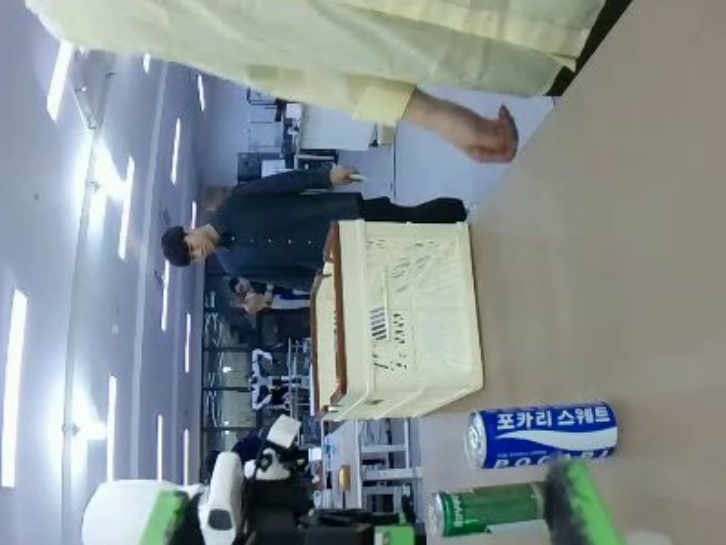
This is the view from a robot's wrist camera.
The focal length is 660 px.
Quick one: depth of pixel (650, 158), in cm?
47

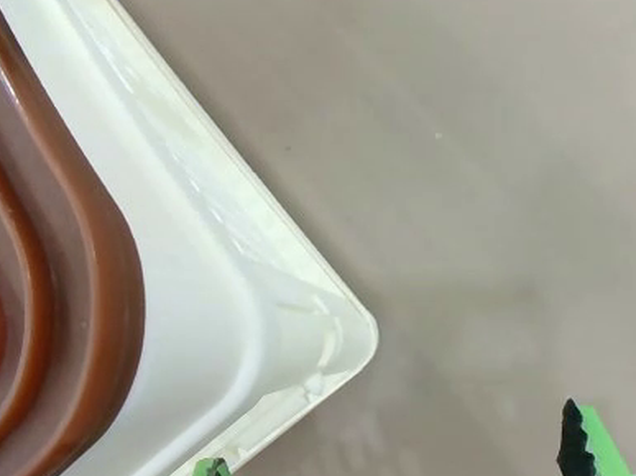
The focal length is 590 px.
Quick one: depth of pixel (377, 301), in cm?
25

